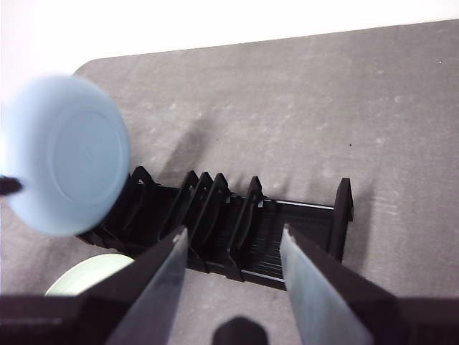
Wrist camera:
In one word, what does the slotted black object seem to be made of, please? Plastic
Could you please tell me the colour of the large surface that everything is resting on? The surface is grey.
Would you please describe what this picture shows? A black rack with upright dividers sits on a grey surface, with a pale blue plate or dish held above its left end, a pale green round item below it, and gripper fingers at the bottom edge.
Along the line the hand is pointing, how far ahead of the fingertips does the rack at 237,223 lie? 20.6 cm
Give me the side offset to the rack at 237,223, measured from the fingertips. right 0.3 cm
